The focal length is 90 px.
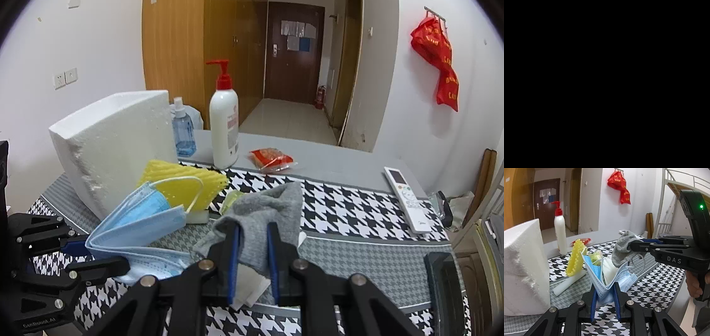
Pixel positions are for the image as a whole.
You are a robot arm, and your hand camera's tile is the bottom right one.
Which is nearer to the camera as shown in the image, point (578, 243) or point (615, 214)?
point (578, 243)

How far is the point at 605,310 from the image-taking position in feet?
0.542

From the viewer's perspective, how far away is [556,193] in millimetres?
2593

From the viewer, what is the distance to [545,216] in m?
2.796

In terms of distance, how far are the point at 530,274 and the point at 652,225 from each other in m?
2.549

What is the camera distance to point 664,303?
0.585 ft

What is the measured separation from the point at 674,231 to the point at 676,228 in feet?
0.384

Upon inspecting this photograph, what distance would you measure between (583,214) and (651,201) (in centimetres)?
170.6

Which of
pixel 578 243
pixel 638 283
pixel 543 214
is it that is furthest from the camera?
pixel 543 214

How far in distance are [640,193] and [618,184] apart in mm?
750

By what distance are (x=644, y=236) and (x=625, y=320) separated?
227.1 cm

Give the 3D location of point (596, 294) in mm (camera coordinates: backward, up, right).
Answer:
(-95, -47, -11)

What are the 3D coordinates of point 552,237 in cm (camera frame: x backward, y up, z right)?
(-232.3, 44.3, -158.2)

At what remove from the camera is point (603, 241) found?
1.473 ft

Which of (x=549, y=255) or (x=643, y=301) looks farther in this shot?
(x=549, y=255)

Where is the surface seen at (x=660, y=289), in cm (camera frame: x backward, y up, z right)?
(-21.8, -10.4, 15.8)

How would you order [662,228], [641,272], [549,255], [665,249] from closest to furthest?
[665,249]
[641,272]
[549,255]
[662,228]

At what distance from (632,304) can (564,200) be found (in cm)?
371.3

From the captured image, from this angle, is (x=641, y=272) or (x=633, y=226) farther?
(x=633, y=226)

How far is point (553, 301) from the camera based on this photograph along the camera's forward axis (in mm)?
163

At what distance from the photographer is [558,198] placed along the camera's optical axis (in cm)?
275.5

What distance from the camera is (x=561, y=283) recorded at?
205 millimetres

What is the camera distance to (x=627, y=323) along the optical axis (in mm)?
141
